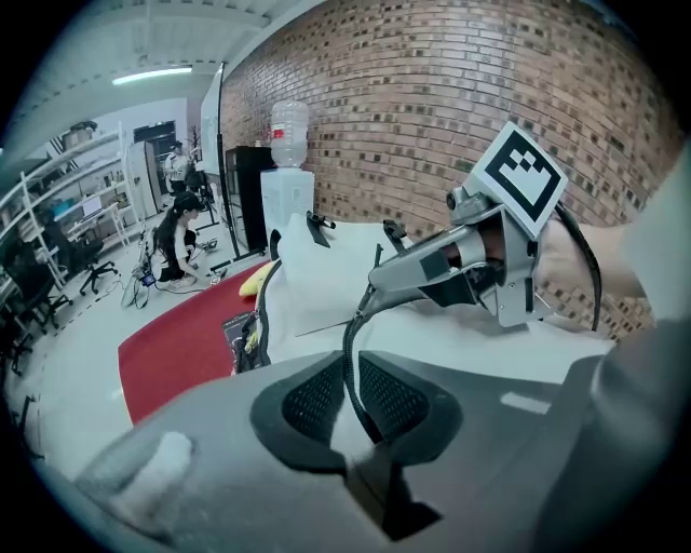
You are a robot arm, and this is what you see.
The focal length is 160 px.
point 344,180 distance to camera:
105.2 centimeters
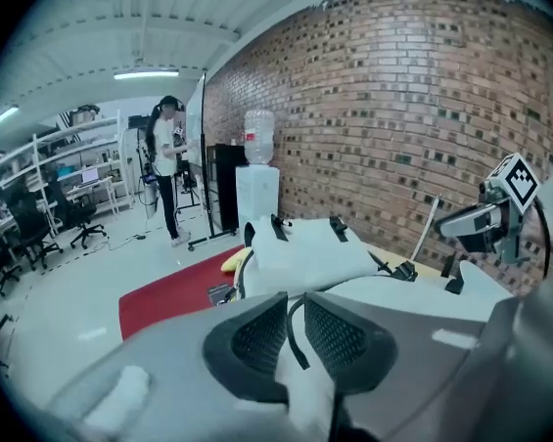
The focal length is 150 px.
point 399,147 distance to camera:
61.6 centimeters
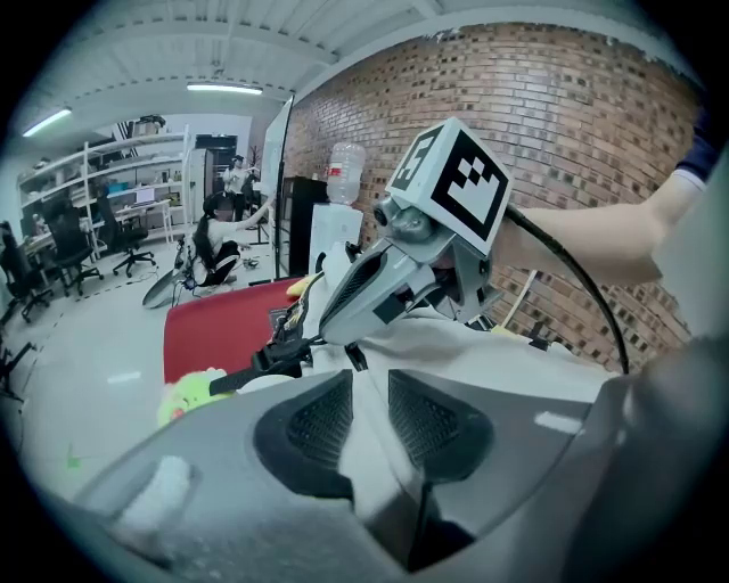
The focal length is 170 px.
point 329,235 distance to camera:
116.2 centimeters
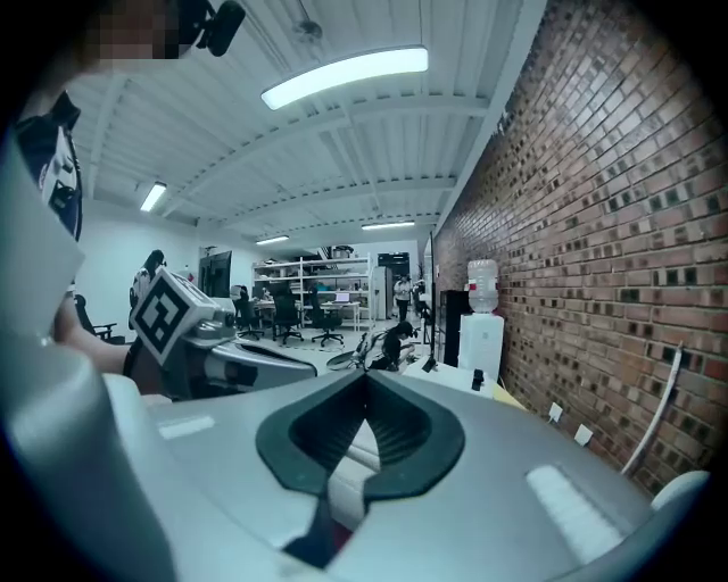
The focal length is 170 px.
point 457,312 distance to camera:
177.1 centimeters
